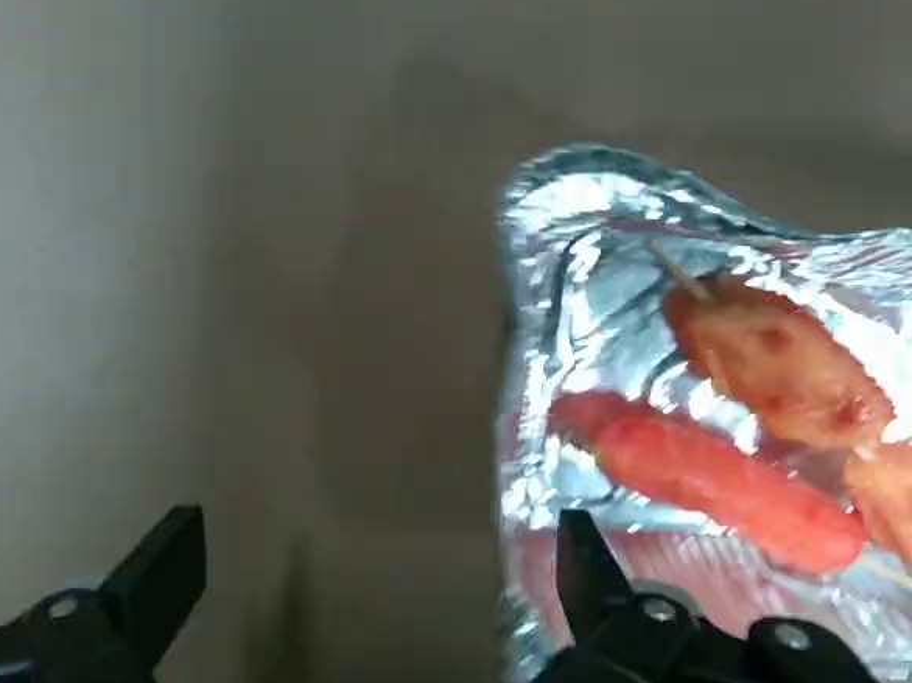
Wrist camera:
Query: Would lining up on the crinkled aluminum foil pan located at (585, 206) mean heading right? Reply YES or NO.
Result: YES
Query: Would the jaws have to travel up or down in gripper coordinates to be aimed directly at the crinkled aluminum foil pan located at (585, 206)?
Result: It's up in the gripper's frame.
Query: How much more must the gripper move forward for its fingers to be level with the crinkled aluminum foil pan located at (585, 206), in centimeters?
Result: Roughly 4.7 centimeters ahead of the tips.
